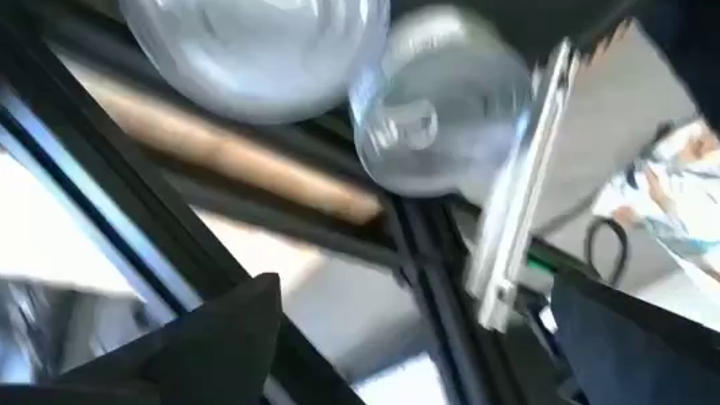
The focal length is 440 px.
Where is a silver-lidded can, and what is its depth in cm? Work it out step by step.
Position in the image: (439, 96)
Edges: (383, 185), (494, 30)
Size in the image = √((494 − 383)² + (185 − 30)²) = 191 px
Real size ≈ 8.7 cm
Depth = focal length × real size / size in the image = 440 × 8.7 / 191 = 20.0 cm
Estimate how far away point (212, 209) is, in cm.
23.2
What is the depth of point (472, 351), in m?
0.201
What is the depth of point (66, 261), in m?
0.264
